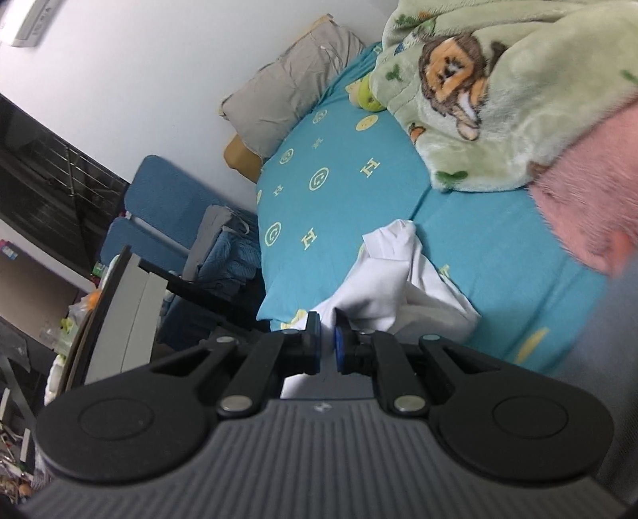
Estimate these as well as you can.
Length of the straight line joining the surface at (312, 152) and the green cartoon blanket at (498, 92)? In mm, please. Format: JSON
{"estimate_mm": 708}
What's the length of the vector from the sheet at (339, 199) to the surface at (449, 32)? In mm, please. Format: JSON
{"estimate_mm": 414}
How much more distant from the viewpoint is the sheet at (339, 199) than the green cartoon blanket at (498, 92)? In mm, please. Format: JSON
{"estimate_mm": 386}
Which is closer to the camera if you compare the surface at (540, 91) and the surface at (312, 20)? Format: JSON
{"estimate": "surface at (540, 91)"}
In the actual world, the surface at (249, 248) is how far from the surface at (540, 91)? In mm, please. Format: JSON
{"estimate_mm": 1190}
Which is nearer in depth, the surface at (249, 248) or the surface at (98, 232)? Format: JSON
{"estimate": "surface at (249, 248)"}
